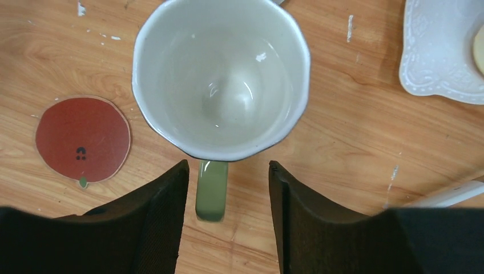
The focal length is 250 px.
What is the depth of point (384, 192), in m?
0.23
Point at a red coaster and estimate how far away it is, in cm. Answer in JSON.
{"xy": [83, 140], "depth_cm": 22.5}
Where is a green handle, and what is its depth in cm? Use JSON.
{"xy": [211, 197], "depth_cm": 12.4}
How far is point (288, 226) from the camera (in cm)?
9.3
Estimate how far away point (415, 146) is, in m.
0.23
